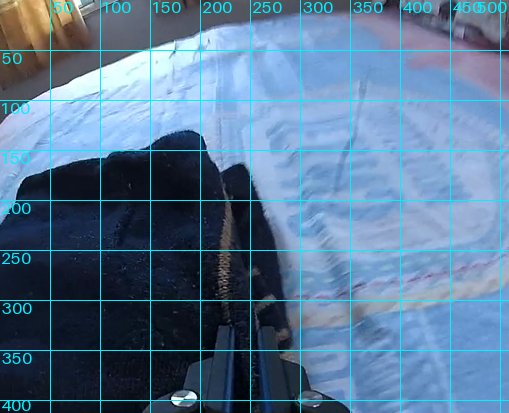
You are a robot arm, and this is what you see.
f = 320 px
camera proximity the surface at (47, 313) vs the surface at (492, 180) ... The surface at (47, 313)
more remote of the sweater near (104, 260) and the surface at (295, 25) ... The surface at (295, 25)
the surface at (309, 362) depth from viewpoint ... 15.4 cm
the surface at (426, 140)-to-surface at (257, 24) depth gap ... 72.2 cm
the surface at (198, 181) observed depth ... 17.2 cm
